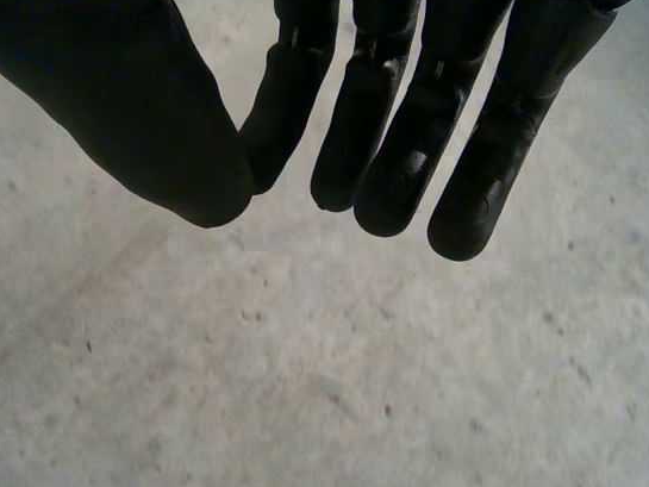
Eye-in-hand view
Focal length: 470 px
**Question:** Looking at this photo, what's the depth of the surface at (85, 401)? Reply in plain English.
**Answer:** Measured from the camera, the surface at (85, 401) is 471 mm away.

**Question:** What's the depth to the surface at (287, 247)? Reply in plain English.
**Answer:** From the viewpoint of this photo, the surface at (287, 247) is 592 mm away.

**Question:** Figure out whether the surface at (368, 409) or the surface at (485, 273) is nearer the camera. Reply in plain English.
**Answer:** Out of the surface at (485, 273) and the surface at (368, 409), closest to the camera is the surface at (368, 409).

